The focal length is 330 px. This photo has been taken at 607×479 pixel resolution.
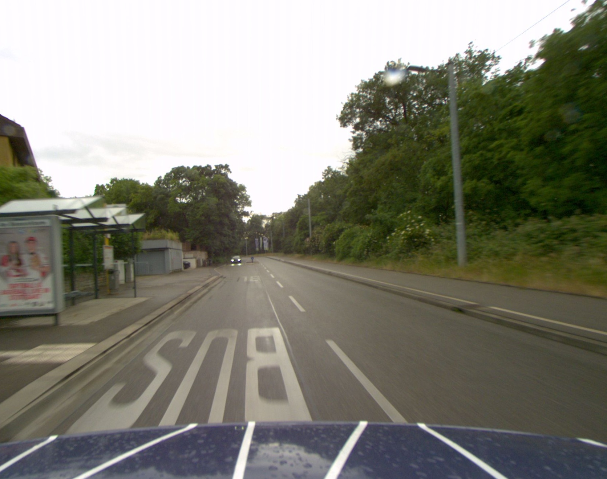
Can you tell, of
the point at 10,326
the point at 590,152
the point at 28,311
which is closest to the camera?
the point at 28,311

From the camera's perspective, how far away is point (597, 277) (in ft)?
30.2

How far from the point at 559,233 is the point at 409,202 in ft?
44.6

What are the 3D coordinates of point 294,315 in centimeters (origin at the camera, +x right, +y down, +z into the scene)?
(-30, 200, 864)

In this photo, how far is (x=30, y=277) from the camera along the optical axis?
587 cm

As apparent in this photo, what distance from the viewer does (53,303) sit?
5.87 meters

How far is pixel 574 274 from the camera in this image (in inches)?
387

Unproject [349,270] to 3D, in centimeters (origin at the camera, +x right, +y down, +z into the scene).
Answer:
(272, 207, 2203)

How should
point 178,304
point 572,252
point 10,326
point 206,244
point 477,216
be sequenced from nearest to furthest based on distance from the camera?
point 10,326 < point 178,304 < point 572,252 < point 477,216 < point 206,244

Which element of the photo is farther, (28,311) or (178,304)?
(178,304)

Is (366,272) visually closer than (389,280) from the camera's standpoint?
No

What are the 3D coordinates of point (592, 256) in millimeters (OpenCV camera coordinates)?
(7972, 533, 10753)

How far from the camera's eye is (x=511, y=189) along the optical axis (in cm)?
1976

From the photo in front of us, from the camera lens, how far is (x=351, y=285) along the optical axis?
15.3 meters

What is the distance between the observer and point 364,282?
1514cm

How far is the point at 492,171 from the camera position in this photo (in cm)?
1903

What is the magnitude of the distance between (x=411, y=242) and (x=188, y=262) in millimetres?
28733

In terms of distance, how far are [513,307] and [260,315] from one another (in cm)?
602

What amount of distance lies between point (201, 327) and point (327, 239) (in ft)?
95.2

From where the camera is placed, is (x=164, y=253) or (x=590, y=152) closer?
(x=590, y=152)

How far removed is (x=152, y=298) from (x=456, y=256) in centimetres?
1272

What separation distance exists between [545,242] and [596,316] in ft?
18.5

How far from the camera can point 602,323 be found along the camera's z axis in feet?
22.3
